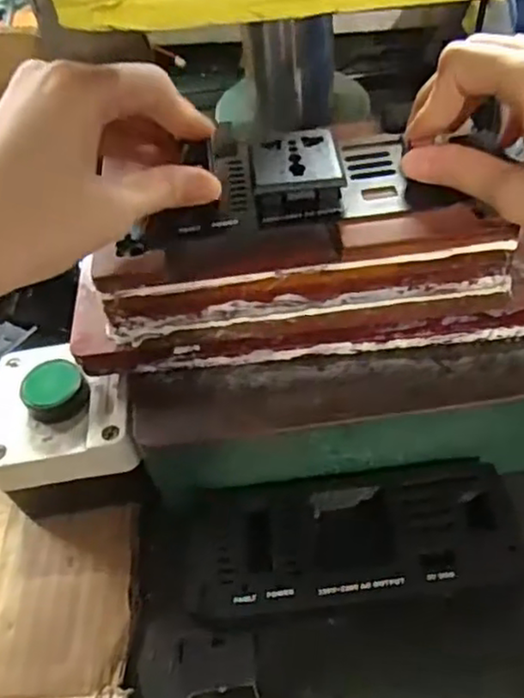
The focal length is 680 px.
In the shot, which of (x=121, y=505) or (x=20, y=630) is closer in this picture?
(x=20, y=630)

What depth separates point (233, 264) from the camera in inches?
11.41

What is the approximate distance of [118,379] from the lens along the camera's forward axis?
330 mm

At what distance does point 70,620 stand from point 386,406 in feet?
0.563

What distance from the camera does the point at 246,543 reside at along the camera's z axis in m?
0.298

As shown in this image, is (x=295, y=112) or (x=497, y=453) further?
(x=295, y=112)

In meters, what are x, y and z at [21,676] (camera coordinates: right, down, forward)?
(-0.103, 0.141, 0.294)

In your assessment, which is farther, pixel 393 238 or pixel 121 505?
pixel 121 505

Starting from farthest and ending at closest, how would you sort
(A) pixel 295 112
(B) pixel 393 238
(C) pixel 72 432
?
1. (A) pixel 295 112
2. (C) pixel 72 432
3. (B) pixel 393 238

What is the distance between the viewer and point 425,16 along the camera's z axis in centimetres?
54.5

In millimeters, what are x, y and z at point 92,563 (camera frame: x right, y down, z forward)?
(-80, 102, 326)

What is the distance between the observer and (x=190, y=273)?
28.9 centimetres

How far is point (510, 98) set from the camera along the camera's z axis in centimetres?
24.9

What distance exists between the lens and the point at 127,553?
12.83 inches

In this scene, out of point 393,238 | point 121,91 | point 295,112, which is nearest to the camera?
point 121,91

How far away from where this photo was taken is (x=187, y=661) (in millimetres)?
287

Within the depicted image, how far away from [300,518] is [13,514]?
0.486 feet

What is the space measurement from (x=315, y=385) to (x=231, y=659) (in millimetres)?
123

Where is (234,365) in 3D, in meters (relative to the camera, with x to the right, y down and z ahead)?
(-0.012, 0.008, 0.314)

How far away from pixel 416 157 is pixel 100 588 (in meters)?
0.240

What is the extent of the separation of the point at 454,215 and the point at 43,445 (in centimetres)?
20.7

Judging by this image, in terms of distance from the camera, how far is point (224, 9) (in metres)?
0.223

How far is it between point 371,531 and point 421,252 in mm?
124
